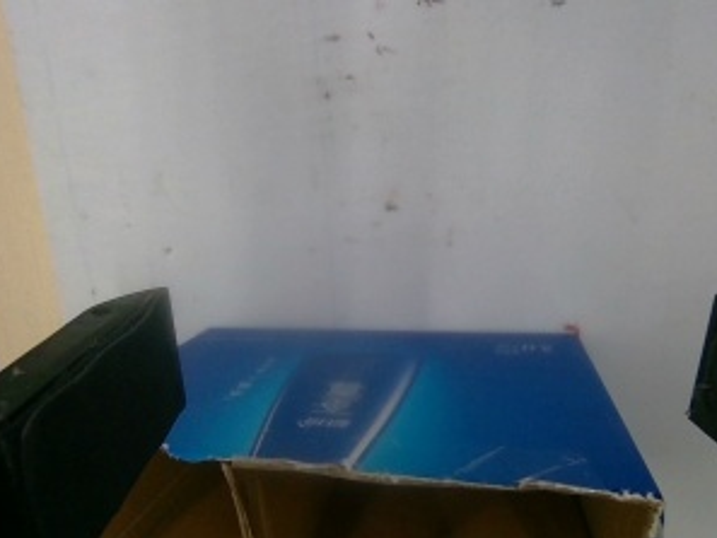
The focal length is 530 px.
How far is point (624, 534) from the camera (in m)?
0.20
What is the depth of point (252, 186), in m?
0.33
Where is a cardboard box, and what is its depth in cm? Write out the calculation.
Position in the image: (389, 452)
Opposite edges: (168, 453), (641, 456)
Size in the image = sqrt((641 - 168)^2 + (456 - 453)^2) = 473 px
True size: about 17.7 cm
Depth = focal length * true size / size in the image = 530 * 17.7 / 473 = 19.8 cm
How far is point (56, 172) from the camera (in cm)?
35.4
